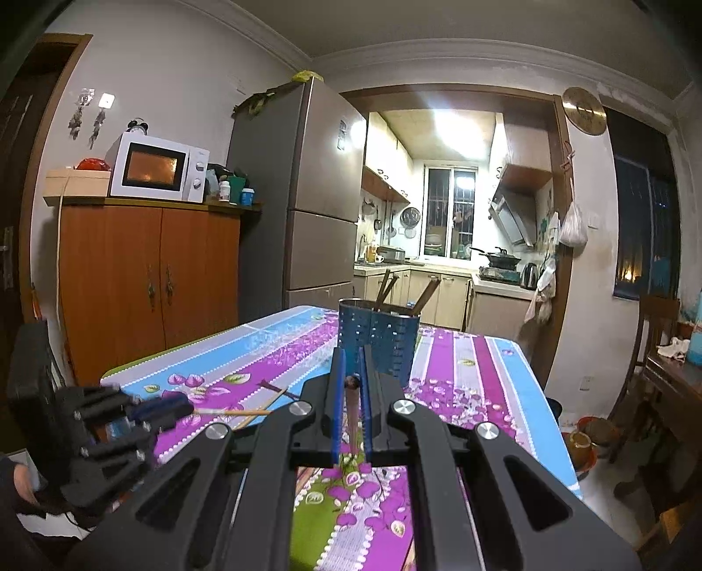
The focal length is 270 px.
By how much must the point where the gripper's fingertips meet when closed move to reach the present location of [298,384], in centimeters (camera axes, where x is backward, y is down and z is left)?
(-32.0, 13.0, 9.6)

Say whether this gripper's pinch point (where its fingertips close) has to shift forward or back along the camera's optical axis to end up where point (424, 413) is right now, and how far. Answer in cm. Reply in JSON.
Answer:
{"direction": "back", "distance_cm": 6.0}

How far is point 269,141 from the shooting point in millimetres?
1149

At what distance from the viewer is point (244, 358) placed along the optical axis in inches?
20.48

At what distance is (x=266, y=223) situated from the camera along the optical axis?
1178mm

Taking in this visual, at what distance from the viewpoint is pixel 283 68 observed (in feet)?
4.833

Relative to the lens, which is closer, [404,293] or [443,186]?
[404,293]

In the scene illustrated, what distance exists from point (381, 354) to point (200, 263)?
0.881m

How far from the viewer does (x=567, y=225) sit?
1.106m

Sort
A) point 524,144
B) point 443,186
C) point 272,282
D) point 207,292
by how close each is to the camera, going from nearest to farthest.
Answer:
1. point 207,292
2. point 272,282
3. point 524,144
4. point 443,186

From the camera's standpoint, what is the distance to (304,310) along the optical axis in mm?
940

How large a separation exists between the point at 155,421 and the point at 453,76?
2.068m

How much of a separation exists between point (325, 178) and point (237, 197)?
1.419 ft

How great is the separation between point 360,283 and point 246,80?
5.626 feet

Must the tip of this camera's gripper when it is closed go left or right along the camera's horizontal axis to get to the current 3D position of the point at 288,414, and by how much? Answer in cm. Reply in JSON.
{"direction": "left", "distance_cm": 1.9}

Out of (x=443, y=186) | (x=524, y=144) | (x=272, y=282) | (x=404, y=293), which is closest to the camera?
(x=272, y=282)

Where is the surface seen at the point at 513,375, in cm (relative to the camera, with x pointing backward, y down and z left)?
(-50.6, 19.1, -36.3)

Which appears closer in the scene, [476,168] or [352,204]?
[352,204]

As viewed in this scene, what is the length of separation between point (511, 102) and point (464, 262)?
2504mm

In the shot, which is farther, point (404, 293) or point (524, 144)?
point (404, 293)

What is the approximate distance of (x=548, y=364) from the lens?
1.285m

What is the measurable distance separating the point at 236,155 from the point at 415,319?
4.639ft

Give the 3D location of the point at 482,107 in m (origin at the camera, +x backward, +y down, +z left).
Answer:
(-1.414, -1.291, -0.917)

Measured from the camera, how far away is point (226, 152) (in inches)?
52.12

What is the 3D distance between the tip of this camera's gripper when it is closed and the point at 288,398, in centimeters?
32.3

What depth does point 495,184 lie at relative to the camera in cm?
214.2

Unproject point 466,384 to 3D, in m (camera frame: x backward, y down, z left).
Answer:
(-0.475, 0.185, -0.224)
